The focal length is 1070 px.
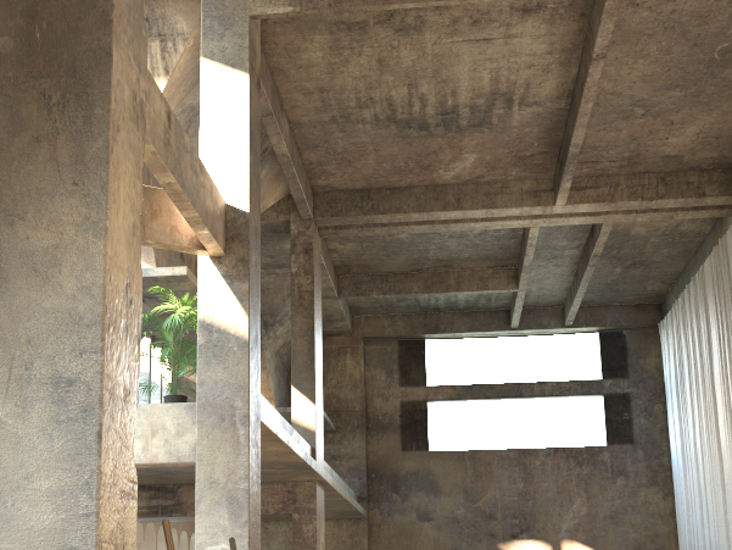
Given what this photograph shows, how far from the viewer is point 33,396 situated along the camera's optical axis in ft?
16.9

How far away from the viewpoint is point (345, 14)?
14650mm

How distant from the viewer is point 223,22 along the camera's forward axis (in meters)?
13.5

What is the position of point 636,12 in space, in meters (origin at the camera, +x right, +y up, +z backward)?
(3.63, 3.49, -14.84)

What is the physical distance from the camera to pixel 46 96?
563 cm

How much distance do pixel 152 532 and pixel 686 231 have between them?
523 inches

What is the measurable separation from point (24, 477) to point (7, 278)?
1012 millimetres

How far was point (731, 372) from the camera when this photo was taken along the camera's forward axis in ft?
69.3

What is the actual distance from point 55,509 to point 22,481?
0.72 feet

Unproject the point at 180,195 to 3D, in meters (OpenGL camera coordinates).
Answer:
(-1.86, 0.78, -10.78)

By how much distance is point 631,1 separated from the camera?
1458 centimetres

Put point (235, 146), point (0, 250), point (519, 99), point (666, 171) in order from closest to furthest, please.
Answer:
1. point (0, 250)
2. point (235, 146)
3. point (519, 99)
4. point (666, 171)

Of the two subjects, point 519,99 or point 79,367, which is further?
point 519,99

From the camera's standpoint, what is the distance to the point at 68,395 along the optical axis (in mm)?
5147

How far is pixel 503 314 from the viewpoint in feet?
95.3

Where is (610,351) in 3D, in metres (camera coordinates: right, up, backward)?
(6.56, -2.08, -28.81)

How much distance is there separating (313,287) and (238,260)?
296 inches

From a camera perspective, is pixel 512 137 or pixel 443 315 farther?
pixel 443 315

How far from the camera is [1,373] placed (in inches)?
205

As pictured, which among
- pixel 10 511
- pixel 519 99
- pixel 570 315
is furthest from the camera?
pixel 570 315

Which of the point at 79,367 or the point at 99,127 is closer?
the point at 79,367

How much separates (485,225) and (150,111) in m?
12.2

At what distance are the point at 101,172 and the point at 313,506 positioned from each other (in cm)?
1418
